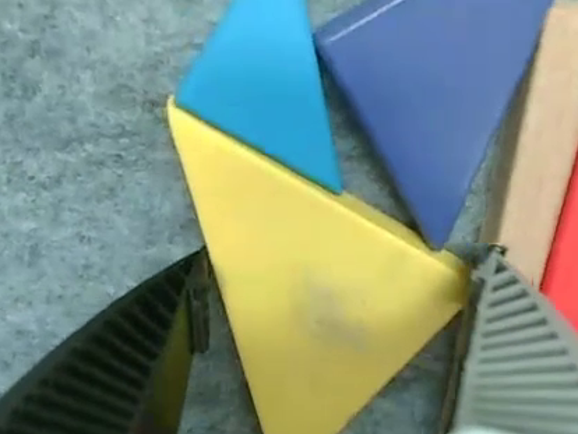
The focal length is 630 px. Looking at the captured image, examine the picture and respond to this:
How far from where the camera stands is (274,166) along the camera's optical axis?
0.380 ft

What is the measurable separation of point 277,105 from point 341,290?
40 mm

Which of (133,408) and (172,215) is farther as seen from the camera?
(172,215)

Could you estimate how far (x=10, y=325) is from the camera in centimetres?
14.0

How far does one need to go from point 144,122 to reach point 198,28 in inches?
0.83

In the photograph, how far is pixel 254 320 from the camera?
131mm

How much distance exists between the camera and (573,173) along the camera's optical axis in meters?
0.117

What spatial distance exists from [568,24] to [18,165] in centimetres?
10.2

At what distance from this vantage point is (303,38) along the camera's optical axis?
4.14 inches

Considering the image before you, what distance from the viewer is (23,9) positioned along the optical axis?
10.8 centimetres

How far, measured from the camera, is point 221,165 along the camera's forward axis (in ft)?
0.379

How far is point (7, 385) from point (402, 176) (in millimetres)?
105

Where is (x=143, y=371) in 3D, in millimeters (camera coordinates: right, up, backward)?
(-23, -24, -99)

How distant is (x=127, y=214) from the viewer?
127 millimetres

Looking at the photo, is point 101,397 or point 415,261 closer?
point 101,397

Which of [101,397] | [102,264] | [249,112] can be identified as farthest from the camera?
[102,264]

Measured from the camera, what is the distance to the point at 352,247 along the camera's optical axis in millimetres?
123

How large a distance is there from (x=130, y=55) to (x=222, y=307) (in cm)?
5.8

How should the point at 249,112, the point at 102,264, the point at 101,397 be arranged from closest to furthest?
1. the point at 101,397
2. the point at 249,112
3. the point at 102,264

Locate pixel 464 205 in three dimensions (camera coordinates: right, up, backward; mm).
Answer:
(34, 2, -128)

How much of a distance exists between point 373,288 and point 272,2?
58 mm

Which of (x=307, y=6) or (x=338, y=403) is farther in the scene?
(x=338, y=403)

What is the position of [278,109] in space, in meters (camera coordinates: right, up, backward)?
(-0.002, 0.019, -0.111)
